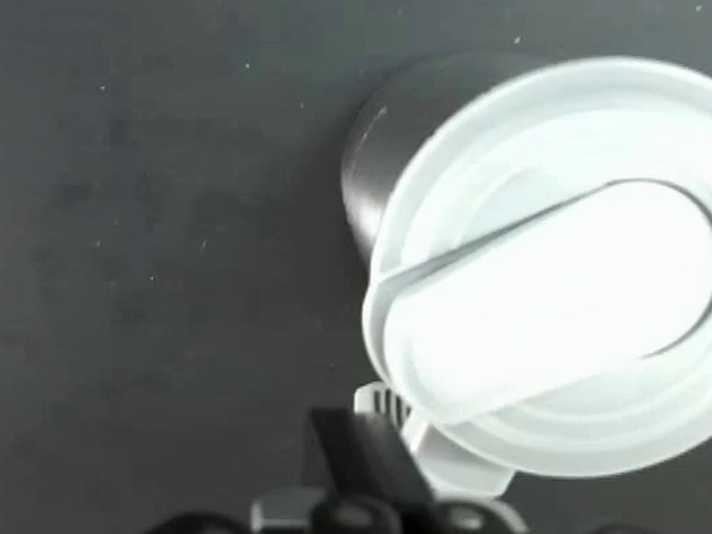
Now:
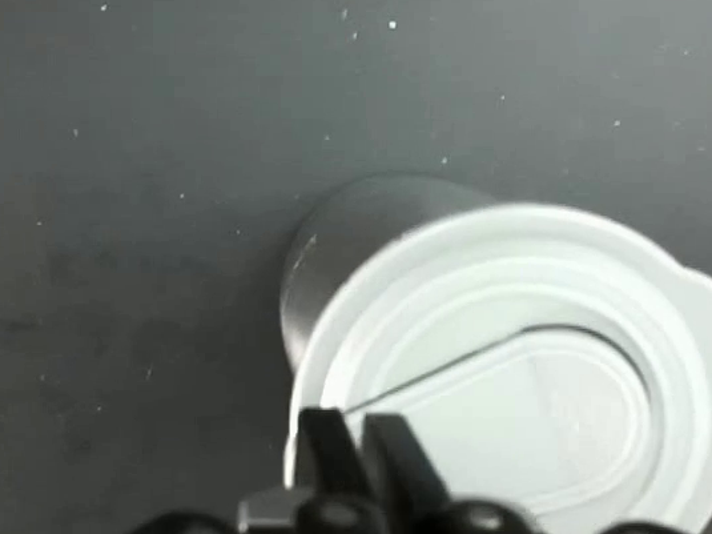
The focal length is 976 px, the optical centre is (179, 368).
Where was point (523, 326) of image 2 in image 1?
[606, 180]
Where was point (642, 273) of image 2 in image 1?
out of view
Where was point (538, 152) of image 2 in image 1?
[614, 35]
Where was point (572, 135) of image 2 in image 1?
[651, 19]
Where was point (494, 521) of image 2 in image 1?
on the gripper
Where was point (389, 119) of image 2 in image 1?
out of view
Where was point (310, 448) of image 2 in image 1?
on the gripper
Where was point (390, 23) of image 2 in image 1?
out of view
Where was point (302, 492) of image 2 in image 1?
on the gripper
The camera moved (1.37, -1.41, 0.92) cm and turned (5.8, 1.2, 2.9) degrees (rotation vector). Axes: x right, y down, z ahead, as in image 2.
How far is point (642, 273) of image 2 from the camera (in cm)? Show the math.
Same point in image 1: out of view, so can't triangulate
Depth by eye ≈ 18.5 cm
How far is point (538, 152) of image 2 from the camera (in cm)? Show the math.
Same point in image 1: (614, 35)
Lens distortion: small
With the camera's turn undone = (614, 35) rotated by (-5.8, -1.2, -2.9) degrees = (563, 124)
Shift in y = 124 − 152 = -28 px
Pixels from centre = 124 − 368 = -244 px
Depth = (focal length × move down − pixels from centre × move ahead) ÷ shift = (976 × (-1.41) − (-244) × 0.92) ÷ (-28) = (-1376.16 − (-224.48)) ÷ (-28) = -1151.68 ÷ (-28) = 41.1 cm
